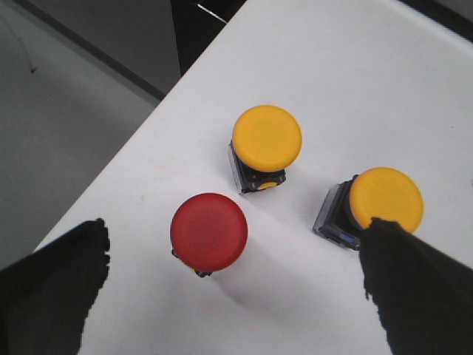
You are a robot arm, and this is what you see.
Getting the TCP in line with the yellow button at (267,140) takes 0.017 m right and 0.015 m up.
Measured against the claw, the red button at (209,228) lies left.
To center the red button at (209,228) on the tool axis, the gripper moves 0.012 m left and 0.021 m down.
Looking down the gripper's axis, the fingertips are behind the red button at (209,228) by 0.058 m.
